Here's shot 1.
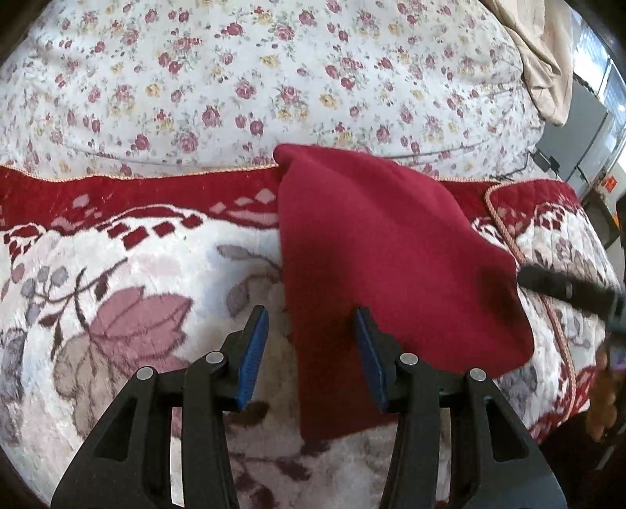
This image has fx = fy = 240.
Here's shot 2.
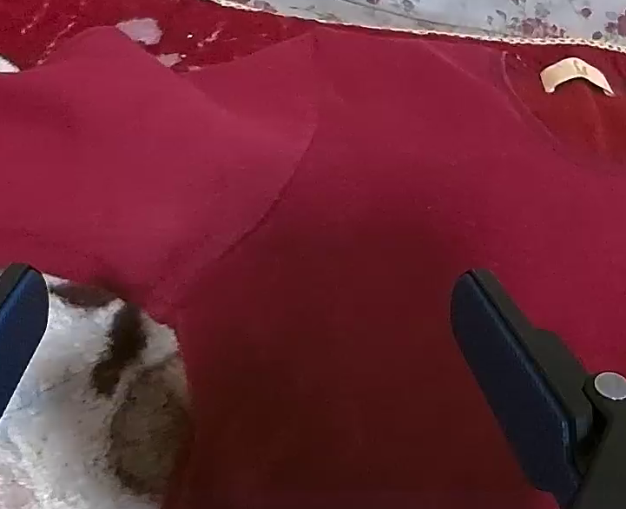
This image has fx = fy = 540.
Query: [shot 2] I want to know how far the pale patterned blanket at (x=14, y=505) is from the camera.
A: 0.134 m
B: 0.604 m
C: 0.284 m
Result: A
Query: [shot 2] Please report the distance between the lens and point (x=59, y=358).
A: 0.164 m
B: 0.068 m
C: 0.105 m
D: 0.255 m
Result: A
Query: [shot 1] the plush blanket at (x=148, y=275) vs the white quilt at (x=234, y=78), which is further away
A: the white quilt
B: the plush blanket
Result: A
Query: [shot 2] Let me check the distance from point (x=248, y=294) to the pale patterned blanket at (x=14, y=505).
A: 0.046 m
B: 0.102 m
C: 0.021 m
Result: B
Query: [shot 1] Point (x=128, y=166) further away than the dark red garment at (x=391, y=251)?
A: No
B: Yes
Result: B
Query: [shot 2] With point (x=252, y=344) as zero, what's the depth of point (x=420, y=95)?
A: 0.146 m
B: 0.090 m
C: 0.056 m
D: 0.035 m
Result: B
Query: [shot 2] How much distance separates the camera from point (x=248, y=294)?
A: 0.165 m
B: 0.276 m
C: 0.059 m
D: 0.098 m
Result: A
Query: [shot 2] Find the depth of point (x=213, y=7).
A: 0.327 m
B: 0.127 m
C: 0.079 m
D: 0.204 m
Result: A
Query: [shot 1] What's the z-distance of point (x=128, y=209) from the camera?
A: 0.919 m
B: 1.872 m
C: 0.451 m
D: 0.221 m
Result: D
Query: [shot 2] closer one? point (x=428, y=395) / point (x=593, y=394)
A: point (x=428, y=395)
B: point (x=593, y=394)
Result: B
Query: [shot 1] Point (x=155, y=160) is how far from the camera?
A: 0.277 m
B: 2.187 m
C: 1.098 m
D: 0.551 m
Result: A
